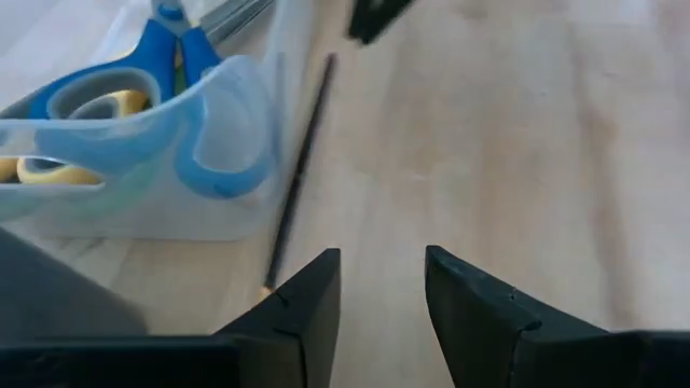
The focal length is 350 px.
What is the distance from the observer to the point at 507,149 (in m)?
0.168

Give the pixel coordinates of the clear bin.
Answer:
(163,205)

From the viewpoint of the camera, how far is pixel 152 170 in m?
0.115

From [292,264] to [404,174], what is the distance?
0.215 ft

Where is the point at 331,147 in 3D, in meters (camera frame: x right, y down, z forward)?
(-0.008, -0.025, 0.174)

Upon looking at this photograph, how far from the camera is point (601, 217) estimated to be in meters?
0.148

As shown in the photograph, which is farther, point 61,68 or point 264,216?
point 61,68

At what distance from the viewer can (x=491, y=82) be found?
19.0 centimetres

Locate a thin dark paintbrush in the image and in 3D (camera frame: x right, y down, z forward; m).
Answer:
(302, 162), at (-0.022, -0.017, 0.170)

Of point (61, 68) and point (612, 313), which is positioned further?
point (61, 68)

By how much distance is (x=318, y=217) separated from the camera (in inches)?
6.10

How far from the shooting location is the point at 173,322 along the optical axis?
0.136 meters

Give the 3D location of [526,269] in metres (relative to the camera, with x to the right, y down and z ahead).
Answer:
(0.072, 0.029, 0.139)

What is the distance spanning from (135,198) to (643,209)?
20.7 centimetres

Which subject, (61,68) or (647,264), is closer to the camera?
(647,264)

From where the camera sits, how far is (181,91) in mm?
146

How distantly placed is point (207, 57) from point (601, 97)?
199 millimetres

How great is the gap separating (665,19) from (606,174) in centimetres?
12.8

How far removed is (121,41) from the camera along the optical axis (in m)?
0.223
